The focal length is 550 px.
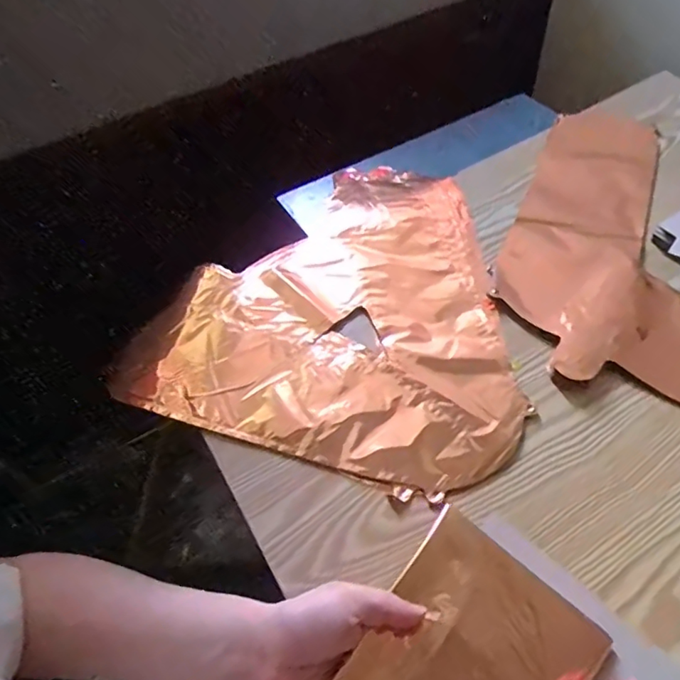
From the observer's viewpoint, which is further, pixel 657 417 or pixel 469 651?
pixel 657 417

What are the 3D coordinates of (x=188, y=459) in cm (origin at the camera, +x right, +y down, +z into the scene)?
(-13.0, 10.2, 47.1)

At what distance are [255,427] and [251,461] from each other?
0.03m

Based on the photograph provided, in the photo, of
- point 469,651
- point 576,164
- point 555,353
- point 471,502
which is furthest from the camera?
point 576,164

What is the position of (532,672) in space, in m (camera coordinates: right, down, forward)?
(0.121, 0.209, 0.347)

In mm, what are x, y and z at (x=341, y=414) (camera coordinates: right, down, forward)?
(1, 64, 478)

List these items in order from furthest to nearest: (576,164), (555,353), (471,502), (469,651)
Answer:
(576,164) → (555,353) → (471,502) → (469,651)

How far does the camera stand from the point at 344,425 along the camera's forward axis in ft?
1.55

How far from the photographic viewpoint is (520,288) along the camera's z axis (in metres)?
0.54

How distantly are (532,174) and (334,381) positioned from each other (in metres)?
0.36

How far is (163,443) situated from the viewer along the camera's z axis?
0.47m

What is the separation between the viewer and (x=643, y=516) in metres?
0.41

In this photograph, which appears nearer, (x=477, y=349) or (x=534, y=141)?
(x=477, y=349)

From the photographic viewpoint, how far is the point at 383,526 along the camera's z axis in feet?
1.39

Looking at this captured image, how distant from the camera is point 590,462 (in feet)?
1.46

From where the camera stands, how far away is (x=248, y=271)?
0.58 metres

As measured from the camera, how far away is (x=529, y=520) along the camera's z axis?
41.8cm

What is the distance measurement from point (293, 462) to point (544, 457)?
20.5cm

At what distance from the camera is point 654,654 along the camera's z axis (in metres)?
0.36

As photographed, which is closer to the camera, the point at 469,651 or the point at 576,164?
the point at 469,651

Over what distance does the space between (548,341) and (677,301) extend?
0.14m

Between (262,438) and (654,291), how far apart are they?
394 millimetres

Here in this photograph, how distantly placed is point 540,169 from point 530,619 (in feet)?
1.63
